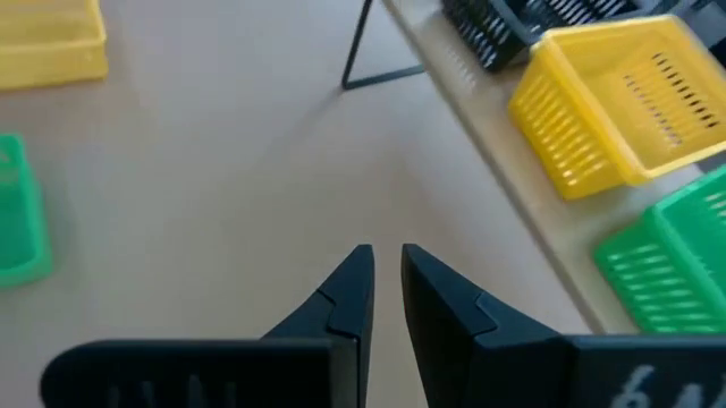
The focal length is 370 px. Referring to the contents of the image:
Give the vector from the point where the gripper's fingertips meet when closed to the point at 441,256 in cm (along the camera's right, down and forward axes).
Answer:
(7.4, 3.7, 27.8)

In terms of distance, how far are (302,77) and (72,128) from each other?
0.792ft

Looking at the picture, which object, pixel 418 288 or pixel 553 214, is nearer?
pixel 418 288

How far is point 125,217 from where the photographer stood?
1.087 feet

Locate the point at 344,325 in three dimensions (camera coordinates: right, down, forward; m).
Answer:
(-0.003, 0.020, 0.061)

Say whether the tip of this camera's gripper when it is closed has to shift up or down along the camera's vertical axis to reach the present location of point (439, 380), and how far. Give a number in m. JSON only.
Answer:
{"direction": "down", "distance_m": 0.018}

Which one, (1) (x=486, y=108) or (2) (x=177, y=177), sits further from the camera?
(2) (x=177, y=177)

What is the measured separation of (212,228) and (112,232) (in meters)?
0.08

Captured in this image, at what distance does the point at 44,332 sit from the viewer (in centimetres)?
28.3

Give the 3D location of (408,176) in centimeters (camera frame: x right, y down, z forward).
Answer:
(5.5, -3.2, 41.9)

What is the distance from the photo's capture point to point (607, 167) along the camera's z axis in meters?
0.23

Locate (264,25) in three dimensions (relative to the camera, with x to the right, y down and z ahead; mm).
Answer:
(-122, -227, 464)

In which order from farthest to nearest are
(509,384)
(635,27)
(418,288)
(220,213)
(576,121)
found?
(220,213) → (635,27) → (576,121) → (418,288) → (509,384)

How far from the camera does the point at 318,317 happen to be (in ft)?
0.21

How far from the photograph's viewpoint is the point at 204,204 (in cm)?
35.2

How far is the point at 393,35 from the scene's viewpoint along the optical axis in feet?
1.67

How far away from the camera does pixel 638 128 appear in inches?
12.10

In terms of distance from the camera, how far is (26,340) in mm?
278

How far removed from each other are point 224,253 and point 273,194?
7.6 cm

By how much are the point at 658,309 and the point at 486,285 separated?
0.558 feet

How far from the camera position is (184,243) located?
1.095ft

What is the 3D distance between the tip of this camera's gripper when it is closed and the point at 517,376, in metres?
0.06

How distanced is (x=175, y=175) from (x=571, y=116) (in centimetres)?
34.2

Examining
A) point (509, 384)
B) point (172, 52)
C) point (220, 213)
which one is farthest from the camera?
point (172, 52)

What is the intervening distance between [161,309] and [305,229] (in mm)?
142

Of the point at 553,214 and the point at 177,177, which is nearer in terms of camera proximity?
the point at 553,214

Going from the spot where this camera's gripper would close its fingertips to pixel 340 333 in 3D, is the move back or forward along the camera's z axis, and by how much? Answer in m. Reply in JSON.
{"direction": "back", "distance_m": 0.051}
